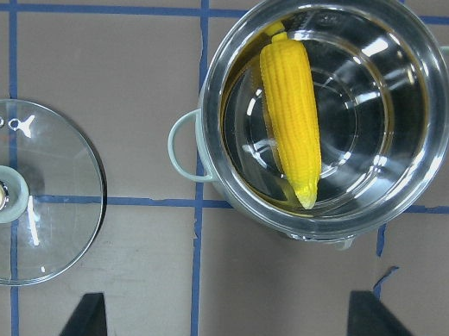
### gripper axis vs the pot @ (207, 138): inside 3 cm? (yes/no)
No

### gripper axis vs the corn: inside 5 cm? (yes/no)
No

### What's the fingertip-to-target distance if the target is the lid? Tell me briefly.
roughly 39.0 cm

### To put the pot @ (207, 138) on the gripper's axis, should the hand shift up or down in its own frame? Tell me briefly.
The gripper should go up.

